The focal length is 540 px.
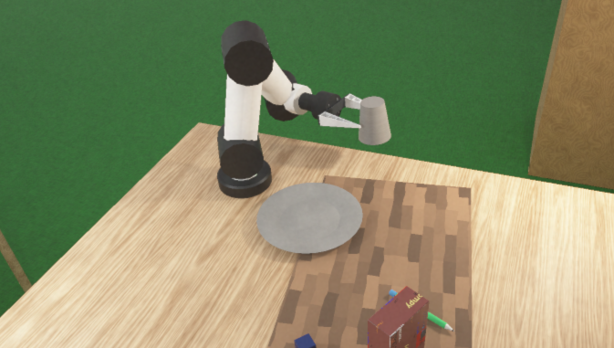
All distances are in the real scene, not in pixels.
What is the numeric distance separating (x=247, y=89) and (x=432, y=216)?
470 mm

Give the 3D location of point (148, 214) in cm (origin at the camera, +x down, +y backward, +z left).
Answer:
(9.0, -122.2, 35.4)

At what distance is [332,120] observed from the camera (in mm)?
1252

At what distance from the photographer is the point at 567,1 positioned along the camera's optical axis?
1793 millimetres

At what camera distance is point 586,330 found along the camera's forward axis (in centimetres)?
89.9

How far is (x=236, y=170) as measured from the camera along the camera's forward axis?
47.30 inches

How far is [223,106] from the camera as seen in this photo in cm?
286.0

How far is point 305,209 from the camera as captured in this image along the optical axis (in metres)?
1.189

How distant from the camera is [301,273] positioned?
3.431 feet

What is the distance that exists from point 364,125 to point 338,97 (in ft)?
0.420

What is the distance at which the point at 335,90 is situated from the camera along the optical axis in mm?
2916

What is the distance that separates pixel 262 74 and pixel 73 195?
5.171 ft

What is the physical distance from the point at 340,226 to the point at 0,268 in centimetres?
149.6

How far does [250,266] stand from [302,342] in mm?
233

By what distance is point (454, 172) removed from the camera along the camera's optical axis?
1.268 m

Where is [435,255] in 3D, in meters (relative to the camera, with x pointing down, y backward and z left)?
(0.160, -1.059, -0.253)

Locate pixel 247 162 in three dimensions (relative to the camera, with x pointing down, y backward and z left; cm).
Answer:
(-2.6, -119.4, 13.0)
